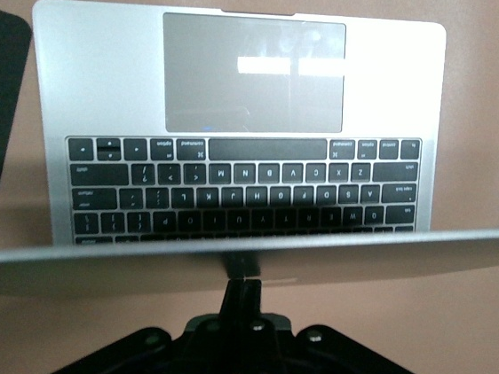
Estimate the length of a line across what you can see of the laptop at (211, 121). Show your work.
Actual span: about 30.0 cm
Opposite edges: (43, 121), (438, 121)
Span in pixels = 438 - 43 = 395 px
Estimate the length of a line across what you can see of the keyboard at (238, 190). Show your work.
Actual span: about 27.2 cm
Opposite edges: (69, 190), (416, 190)
Span in pixels = 416 - 69 = 347 px
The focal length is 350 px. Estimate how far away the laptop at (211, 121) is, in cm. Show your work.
Depth = focal length * actual span / span in pixels = 350 * 30.0 / 395 = 26.6 cm
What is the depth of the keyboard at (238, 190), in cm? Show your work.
Depth = focal length * actual span / span in pixels = 350 * 27.2 / 347 = 27.4 cm
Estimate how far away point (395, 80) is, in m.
0.27
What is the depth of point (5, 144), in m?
0.24
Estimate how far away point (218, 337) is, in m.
0.11
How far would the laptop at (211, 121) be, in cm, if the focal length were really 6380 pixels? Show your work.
Depth = focal length * actual span / span in pixels = 6380 * 30.0 / 395 = 484.6 cm
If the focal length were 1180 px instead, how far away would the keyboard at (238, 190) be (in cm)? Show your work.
Depth = focal length * actual span / span in pixels = 1180 * 27.2 / 347 = 92.5 cm
